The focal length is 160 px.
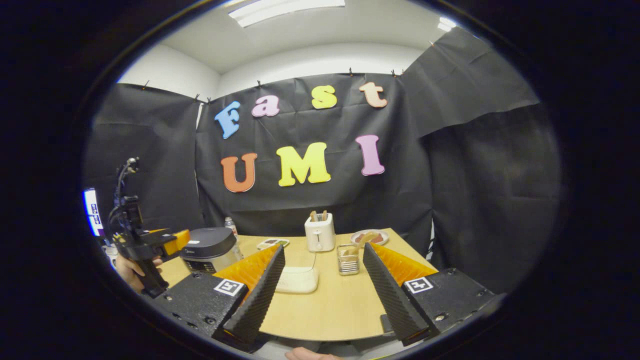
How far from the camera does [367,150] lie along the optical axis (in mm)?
1045

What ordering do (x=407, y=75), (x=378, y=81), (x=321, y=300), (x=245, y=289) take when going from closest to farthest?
(x=245, y=289) < (x=321, y=300) < (x=407, y=75) < (x=378, y=81)

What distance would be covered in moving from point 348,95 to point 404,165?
0.741 m

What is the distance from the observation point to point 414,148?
3.269ft

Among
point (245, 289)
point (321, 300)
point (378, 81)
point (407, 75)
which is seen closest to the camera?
point (245, 289)

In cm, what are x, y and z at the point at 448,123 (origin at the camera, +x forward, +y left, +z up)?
(62.4, -71.8, 38.5)

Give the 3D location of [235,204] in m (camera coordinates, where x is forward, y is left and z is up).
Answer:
(1.055, 0.617, -0.169)

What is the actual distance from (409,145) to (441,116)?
374mm

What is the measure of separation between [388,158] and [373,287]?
947 millimetres

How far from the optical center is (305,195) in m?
1.063

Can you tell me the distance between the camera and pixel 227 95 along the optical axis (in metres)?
1.085

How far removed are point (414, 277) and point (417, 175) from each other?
113.7 centimetres

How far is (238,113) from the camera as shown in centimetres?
108.4

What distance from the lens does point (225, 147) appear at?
1.078 meters

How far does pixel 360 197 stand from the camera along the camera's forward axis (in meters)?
1.060

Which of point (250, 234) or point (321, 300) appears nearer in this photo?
point (321, 300)

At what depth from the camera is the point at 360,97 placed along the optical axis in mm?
1064

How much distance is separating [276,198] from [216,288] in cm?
103.7

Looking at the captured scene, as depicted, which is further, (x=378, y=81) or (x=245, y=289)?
(x=378, y=81)

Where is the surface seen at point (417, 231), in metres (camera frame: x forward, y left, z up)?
(1.012, -0.731, -0.406)

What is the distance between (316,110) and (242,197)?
90.1cm

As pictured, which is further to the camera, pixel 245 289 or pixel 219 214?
pixel 219 214

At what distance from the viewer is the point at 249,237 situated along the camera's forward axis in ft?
3.053
